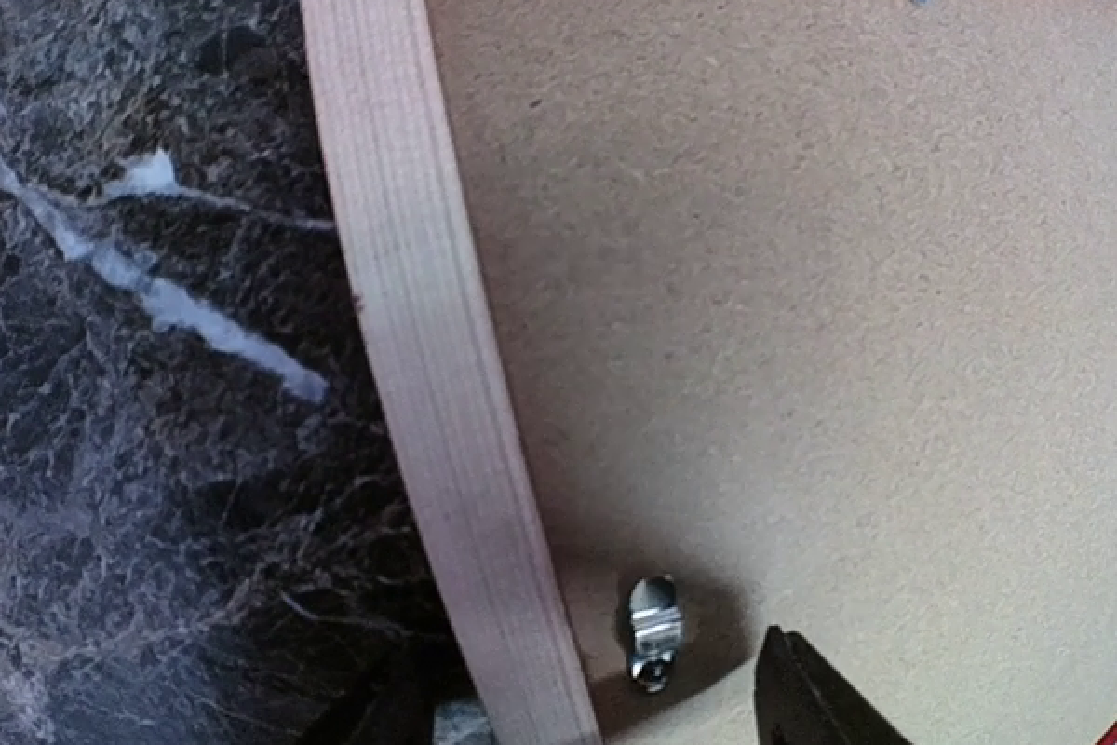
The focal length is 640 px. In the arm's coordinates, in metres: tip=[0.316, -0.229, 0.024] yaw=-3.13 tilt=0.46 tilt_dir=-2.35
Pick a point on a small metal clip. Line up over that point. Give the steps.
Small metal clip: pixel (656, 617)
Going straight down, the gripper lands at: (594, 670)
Error right in the image ≈ 0.012 m
Error up in the image ≈ 0.006 m
Image right, in the arm's axes = (cos(yaw), sin(yaw)) = (cos(-3.13), sin(-3.13)) = (-1.000, -0.012)
Image up, in the arm's axes = (-sin(yaw), cos(yaw)) = (0.012, -1.000)
Move = error right * image right + error up * image up = 0.012 * (-1.000, -0.012) + 0.006 * (0.012, -1.000) = (-0.012, -0.006) m
Goal = tip + move = (0.316, -0.229) + (-0.012, -0.006) = (0.304, -0.235) m
Distance to move = sqrt((-0.012)^2 + (-0.006)^2) = 0.013 m
Lined up to begin with (within 0.02 m)? 0.013 < 0.02, so yes
